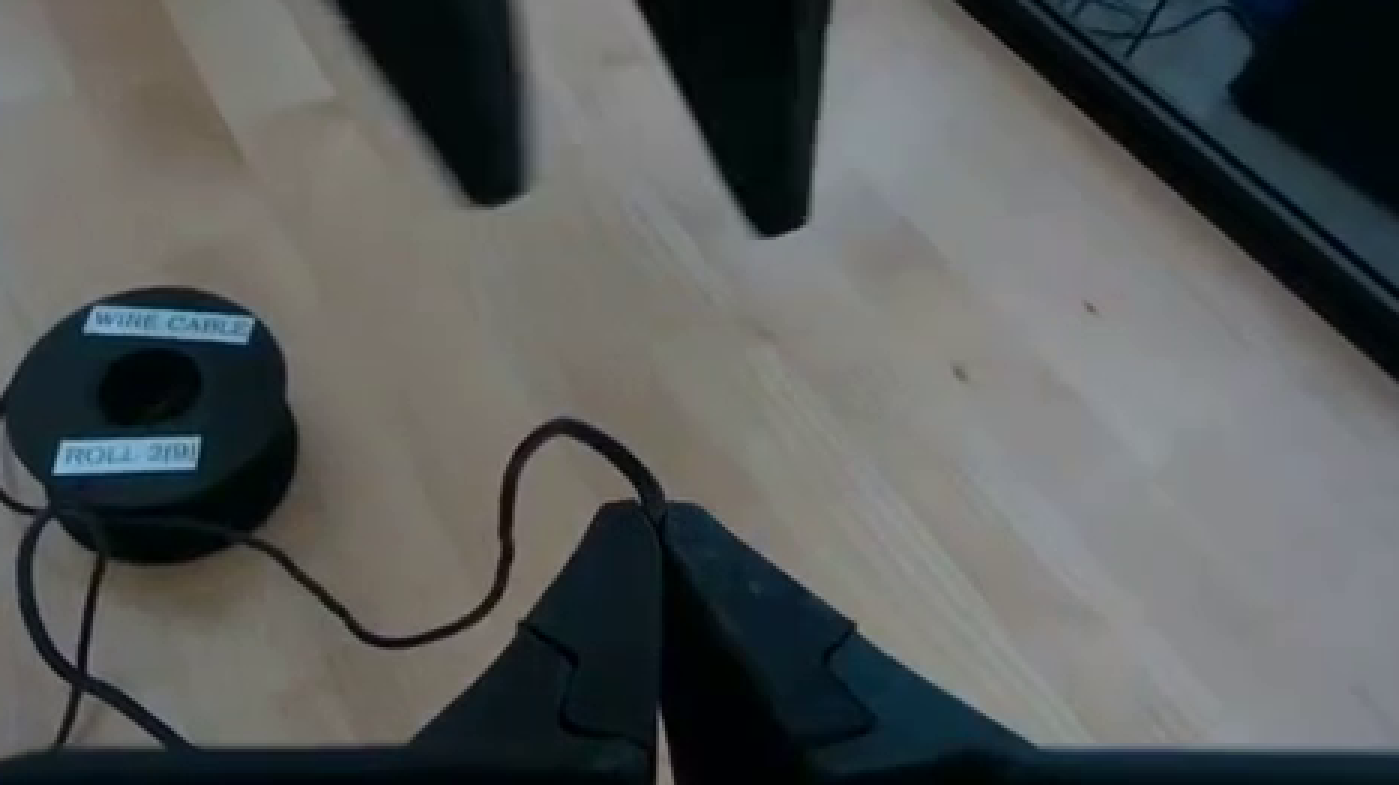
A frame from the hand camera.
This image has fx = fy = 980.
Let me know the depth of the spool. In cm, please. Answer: 26 cm
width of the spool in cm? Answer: 6 cm
